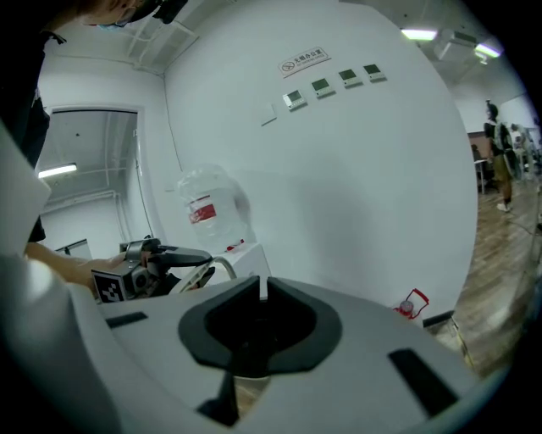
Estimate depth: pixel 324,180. 47.7 centimeters
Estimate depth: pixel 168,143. 85.4 centimeters
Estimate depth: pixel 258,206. 64.1 centimeters
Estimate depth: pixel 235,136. 59.8 centimeters
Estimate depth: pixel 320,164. 46.7 centimeters
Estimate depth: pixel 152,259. 15.6 centimeters
